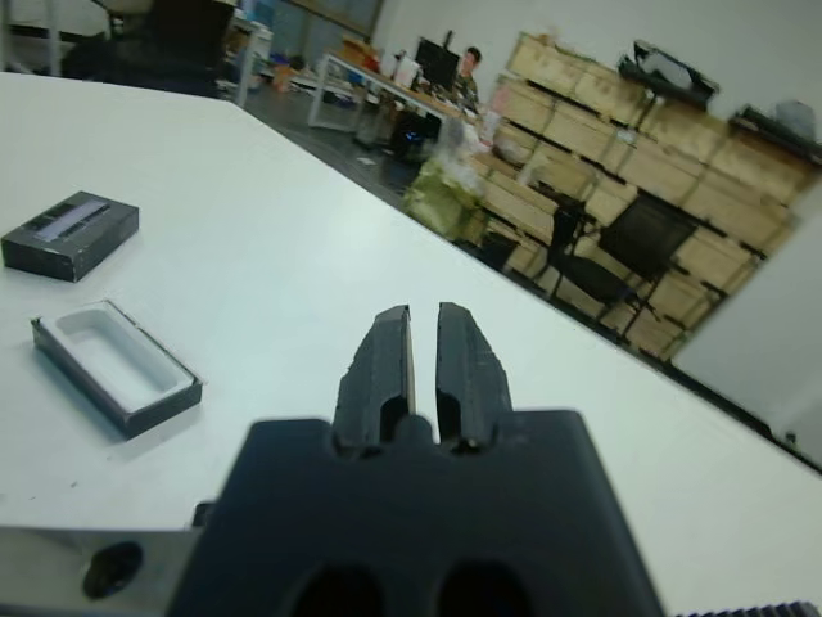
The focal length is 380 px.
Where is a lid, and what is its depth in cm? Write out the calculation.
Position in the image: (72, 234)
Edges: (18, 270), (130, 205)
Size in pixels = √((130 - 18)² + (270 - 205)²) = 129 px
Actual size ≈ 11.3 cm
Distance from the camera = focal length × actual size / size in pixels = 380 × 11.3 / 129 = 33.3 cm
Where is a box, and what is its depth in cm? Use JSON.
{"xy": [116, 365], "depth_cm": 25.7}
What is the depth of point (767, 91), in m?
2.23
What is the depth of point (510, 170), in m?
2.68
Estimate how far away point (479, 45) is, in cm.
381.6
